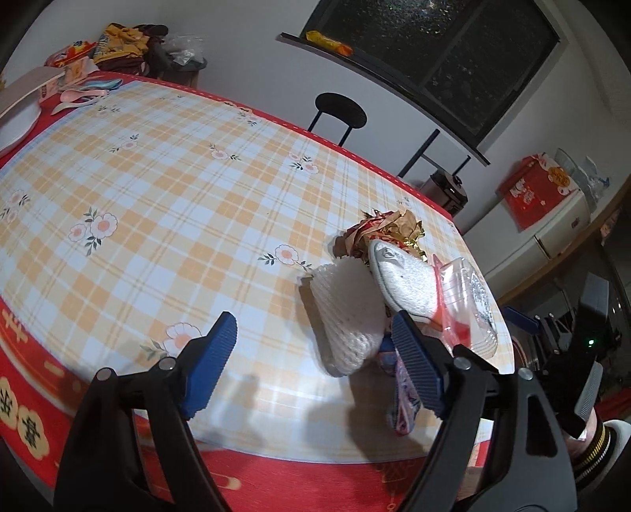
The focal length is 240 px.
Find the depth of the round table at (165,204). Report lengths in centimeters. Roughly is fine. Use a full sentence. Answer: The round table at (165,204) sits 27 centimeters from the camera.
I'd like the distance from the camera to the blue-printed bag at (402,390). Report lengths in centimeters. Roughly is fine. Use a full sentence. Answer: Seen from the camera, the blue-printed bag at (402,390) lies at a depth of 19 centimeters.
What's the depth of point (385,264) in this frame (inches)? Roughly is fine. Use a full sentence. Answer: From where the picture was taken, point (385,264) is about 9 inches away.
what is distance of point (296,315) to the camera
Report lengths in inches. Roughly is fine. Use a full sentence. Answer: Point (296,315) appears at a camera distance of 10 inches.
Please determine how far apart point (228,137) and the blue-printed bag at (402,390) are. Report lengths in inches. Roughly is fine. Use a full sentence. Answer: The straight-line distance between point (228,137) and the blue-printed bag at (402,390) is 19 inches.
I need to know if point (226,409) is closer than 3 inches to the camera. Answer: No.
